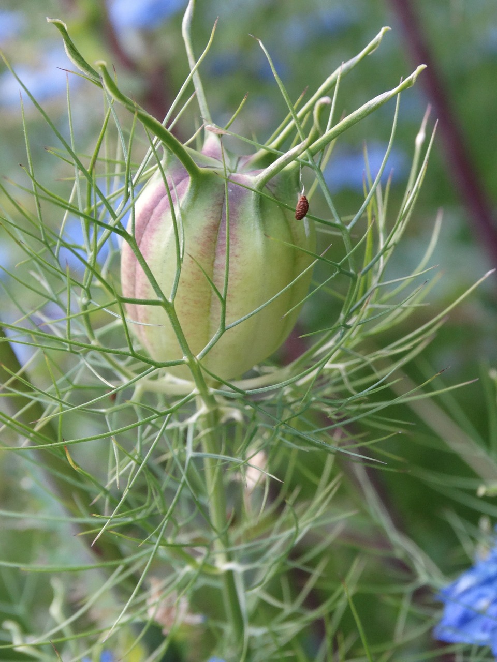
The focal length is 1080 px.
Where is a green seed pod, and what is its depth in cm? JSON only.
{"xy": [207, 264], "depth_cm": 11.8}
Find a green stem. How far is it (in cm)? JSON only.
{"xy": [215, 491], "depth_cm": 14.1}
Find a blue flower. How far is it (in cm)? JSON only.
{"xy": [356, 167], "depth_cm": 43.1}
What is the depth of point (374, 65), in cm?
57.1
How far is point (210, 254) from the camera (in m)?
0.117
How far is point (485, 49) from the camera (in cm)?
61.3
